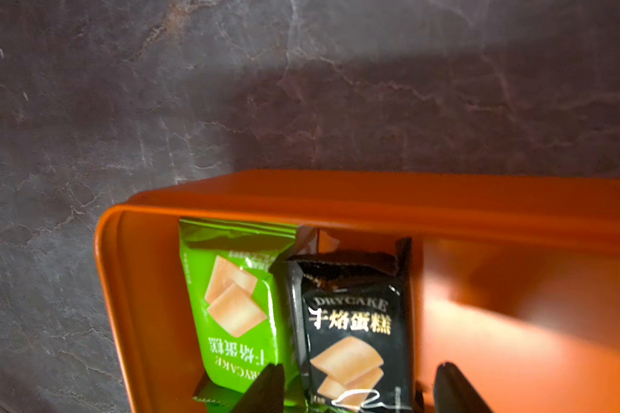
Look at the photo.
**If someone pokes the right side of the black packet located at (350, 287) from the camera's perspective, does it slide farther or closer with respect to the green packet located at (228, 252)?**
closer

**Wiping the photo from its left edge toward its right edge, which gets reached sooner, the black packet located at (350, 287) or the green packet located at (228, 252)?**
the green packet

